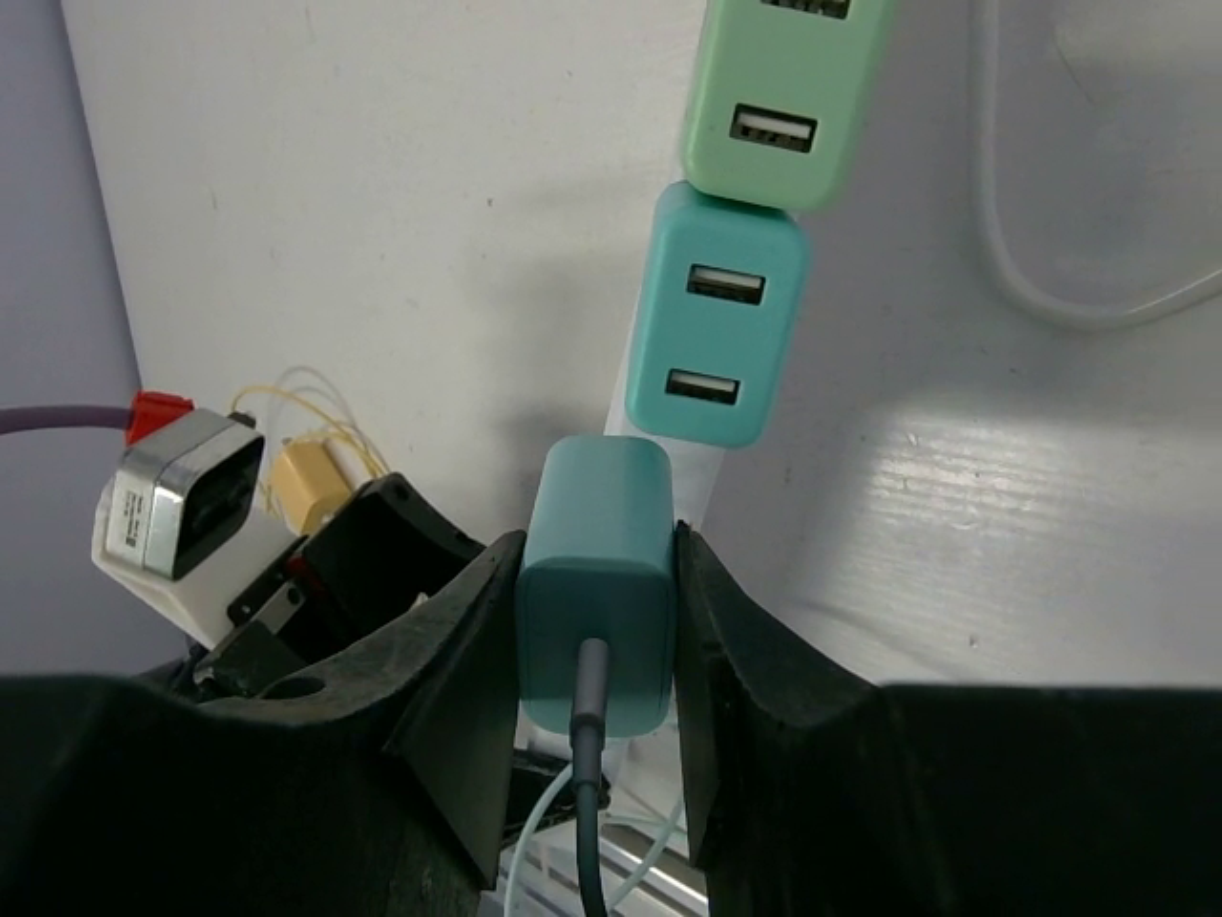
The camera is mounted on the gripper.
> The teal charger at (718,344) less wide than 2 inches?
Yes.
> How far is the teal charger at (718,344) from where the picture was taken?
5.0 inches.
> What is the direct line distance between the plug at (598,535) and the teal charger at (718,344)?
1.5 inches.
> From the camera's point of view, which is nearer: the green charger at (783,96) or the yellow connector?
The green charger.
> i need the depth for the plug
4.8 inches.
